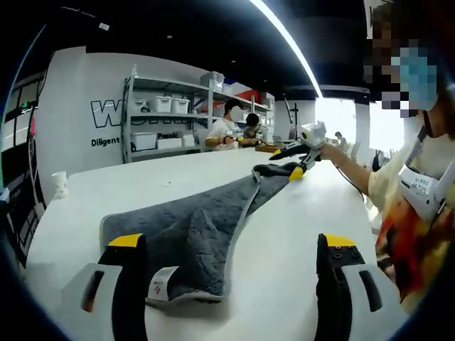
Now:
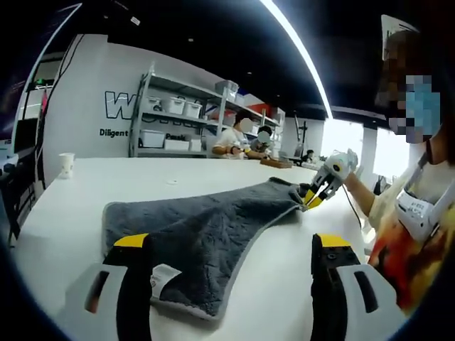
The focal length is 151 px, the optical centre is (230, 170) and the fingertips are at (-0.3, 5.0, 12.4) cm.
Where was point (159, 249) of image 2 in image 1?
[154, 251]
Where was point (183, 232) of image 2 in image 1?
[175, 232]
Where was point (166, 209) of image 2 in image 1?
[161, 215]
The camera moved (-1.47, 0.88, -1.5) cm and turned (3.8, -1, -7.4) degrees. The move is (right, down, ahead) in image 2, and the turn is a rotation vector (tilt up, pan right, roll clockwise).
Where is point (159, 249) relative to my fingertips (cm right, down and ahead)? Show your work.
Match in image 1: (154, 251)
Lens distortion: too large to triangulate
Depth by eye ~ 17.5 cm
Right of the camera ~ -10.0 cm
Down from the camera ~ 11.1 cm
From the fingertips = (right, down, depth) - fingertips = (-10.0, 11.1, 17.5) - (-0.3, 5.0, 12.4) = (-9.7, 6.1, 5.1) cm
Is that point where the fingertips would close? no
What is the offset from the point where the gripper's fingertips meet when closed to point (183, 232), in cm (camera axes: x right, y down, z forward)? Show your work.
Match in image 1: (175, 232)
Lens distortion: too large to triangulate
Depth by eye ~ 21.5 cm
Right of the camera ~ -7.5 cm
Down from the camera ~ 9.8 cm
From the fingertips = (right, down, depth) - fingertips = (-7.5, 9.8, 21.5) - (-0.3, 5.0, 12.4) = (-7.2, 4.8, 9.1) cm
Is that point where the fingertips would close? no
